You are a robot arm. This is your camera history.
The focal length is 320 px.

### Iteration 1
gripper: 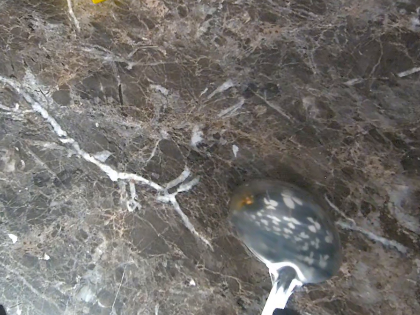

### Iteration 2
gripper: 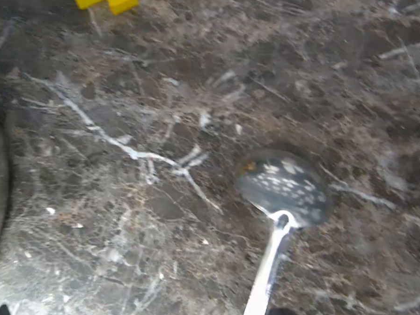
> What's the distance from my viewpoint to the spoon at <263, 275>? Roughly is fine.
25 centimeters
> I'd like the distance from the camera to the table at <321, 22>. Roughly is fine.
32 centimeters
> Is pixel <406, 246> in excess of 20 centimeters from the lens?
yes
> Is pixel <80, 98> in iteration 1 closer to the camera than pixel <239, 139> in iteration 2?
yes
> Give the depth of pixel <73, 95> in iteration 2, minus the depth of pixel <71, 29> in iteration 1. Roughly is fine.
4 centimeters
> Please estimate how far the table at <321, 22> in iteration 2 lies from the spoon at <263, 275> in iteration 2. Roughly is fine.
22 centimeters
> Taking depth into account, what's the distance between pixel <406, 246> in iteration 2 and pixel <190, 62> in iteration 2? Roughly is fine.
22 centimeters
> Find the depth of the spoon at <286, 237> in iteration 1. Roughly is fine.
22 centimeters
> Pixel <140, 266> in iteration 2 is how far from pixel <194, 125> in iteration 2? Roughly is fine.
12 centimeters
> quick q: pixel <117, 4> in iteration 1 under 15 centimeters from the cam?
no
